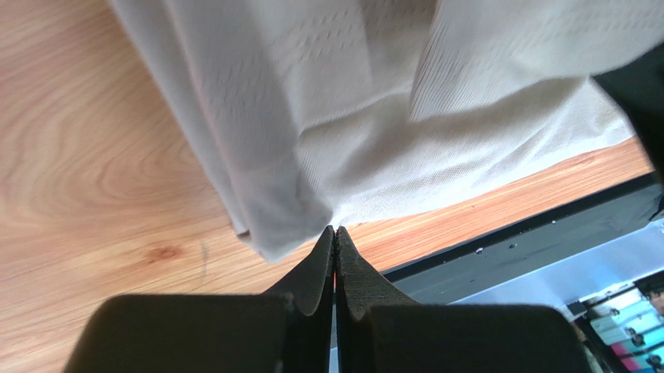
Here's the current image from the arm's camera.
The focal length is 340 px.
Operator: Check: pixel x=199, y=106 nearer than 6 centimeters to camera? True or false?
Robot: False
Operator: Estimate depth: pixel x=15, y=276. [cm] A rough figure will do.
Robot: 14 centimeters
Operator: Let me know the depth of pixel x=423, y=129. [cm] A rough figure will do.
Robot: 13 centimeters
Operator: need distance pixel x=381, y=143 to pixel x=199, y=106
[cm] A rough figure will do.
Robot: 7 centimeters
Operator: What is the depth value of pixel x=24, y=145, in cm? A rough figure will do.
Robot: 10 centimeters
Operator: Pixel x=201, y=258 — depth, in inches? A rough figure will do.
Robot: 7 inches
